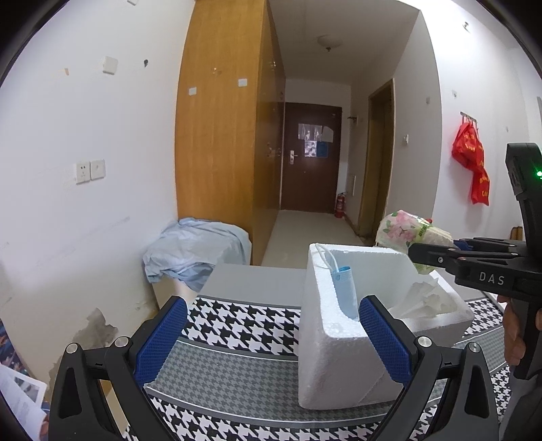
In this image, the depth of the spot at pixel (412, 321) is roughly 14.0 centimeters.
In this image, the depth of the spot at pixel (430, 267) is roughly 15.9 centimeters.
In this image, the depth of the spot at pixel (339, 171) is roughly 355.6 centimeters.
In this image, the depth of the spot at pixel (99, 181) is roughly 67.6 centimeters.
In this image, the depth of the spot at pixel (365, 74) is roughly 214.5 centimeters.
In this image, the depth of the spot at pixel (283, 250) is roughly 233.4 centimeters.
